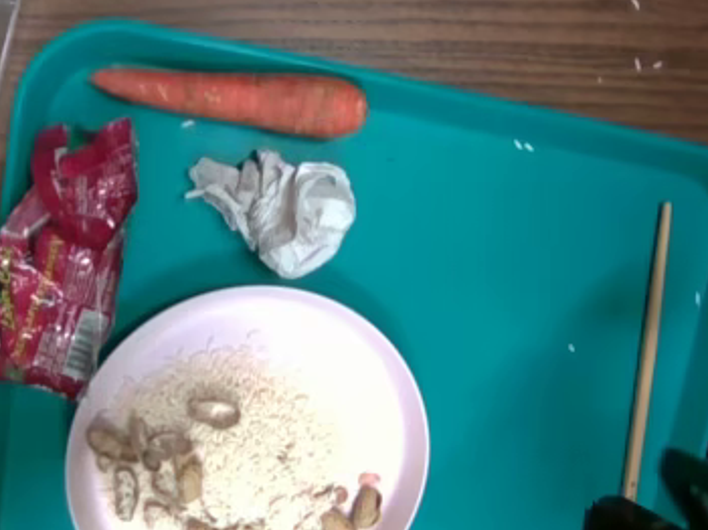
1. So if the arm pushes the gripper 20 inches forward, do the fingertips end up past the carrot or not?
Yes
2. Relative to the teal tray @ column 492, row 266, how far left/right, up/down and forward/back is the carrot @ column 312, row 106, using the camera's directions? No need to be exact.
4 inches left / 3 inches up / 2 inches back
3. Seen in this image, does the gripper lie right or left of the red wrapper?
Right
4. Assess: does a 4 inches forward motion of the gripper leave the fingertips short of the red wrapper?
Yes
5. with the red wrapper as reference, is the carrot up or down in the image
Up
